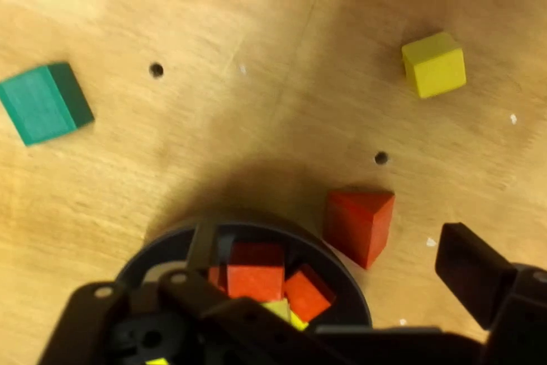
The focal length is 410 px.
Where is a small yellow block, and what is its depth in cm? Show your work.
Position in the image: (436, 65)
Edges: (425, 37), (444, 92)
Size in pixels = √((444 - 425)² + (92 - 37)²) = 58 px
True size ≈ 3.6 cm
Depth = focal length · true size / size in pixels = 410 · 3.6 / 58 = 25.4 cm
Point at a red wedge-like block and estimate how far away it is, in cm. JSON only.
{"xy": [359, 226], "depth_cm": 26.0}
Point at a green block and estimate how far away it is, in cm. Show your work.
Position in the image: (39, 105)
Edges: (10, 118), (79, 86)
Size in pixels = √((79 - 10)² + (118 - 86)²) = 76 px
True size ≈ 4.5 cm
Depth = focal length · true size / size in pixels = 410 · 4.5 / 76 = 24.3 cm
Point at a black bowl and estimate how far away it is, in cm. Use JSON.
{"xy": [357, 293], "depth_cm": 25.9}
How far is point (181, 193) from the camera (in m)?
0.29
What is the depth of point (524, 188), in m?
0.28
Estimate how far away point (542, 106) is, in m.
0.26
